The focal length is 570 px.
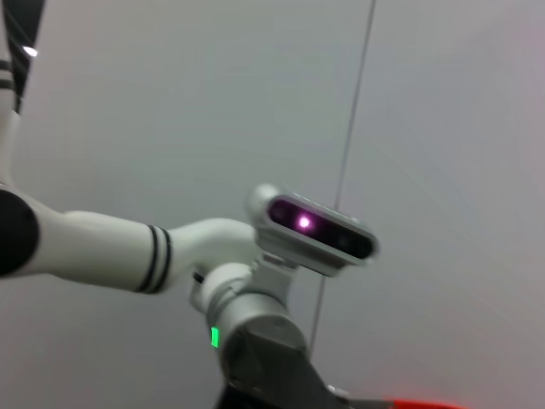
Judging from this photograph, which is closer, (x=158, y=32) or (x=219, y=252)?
(x=219, y=252)

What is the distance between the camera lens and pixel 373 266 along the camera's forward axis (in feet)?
2.436

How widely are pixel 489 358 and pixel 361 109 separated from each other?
37.3 cm

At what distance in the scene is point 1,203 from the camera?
39.8cm

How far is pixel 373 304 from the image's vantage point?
0.740m

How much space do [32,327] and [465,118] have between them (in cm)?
60.5

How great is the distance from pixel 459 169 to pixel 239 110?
0.996ft

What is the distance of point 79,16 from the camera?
71.1 cm

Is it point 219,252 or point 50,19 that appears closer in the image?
point 219,252

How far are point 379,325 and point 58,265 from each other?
1.460 feet

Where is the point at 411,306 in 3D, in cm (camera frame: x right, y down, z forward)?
(18.3, 13.4, 74.6)

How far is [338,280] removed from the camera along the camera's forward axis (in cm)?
73.6

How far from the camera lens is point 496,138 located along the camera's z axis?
2.528 ft

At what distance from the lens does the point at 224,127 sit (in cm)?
72.7

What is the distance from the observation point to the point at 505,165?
30.35 inches

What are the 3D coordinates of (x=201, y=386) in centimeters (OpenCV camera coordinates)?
(-8.7, 22.1, 69.3)

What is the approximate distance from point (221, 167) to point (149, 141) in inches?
3.73

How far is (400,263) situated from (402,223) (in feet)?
0.171

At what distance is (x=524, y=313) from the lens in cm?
76.5

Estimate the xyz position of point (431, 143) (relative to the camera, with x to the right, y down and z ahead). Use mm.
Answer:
(212, -82, 760)

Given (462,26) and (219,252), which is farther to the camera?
(462,26)
